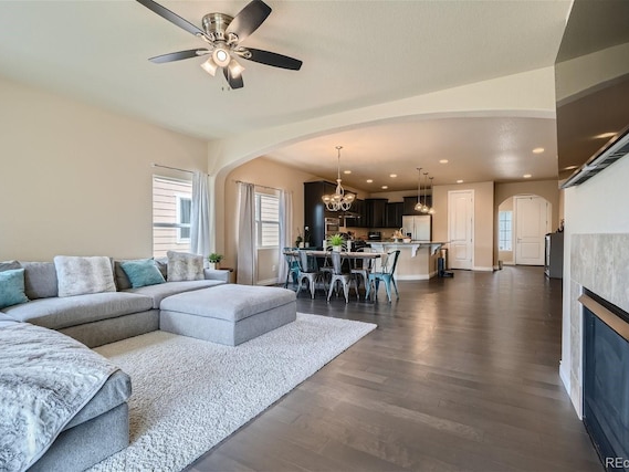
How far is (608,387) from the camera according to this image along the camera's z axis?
1.55 metres

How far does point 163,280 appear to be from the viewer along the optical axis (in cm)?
443

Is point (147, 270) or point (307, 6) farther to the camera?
point (147, 270)

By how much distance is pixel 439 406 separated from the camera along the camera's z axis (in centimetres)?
206

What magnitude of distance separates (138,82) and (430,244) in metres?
6.97

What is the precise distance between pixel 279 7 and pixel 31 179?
3.40 meters

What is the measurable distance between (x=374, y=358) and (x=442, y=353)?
69 cm

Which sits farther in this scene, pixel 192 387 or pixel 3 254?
pixel 3 254

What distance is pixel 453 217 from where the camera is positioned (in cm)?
1026

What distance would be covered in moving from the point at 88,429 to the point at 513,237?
13.5 meters

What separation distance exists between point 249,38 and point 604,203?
278 cm

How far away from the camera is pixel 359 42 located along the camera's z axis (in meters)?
2.69

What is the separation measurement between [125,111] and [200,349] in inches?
133

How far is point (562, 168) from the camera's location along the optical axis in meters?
2.15

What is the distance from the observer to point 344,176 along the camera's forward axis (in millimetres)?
8980

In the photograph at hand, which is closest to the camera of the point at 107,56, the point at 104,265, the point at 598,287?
the point at 598,287

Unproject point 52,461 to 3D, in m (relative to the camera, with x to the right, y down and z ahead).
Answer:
(-1.16, 1.00, 1.44)

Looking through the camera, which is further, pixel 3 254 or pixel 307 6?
pixel 3 254

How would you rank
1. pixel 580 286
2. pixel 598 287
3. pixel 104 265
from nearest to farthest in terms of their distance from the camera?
pixel 598 287 → pixel 580 286 → pixel 104 265

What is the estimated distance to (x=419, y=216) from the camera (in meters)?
10.8

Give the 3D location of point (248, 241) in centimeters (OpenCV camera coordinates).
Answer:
(-133, 11, 642)

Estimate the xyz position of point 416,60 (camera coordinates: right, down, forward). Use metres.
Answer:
(0.96, -1.65, 2.95)

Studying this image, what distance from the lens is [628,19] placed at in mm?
1019
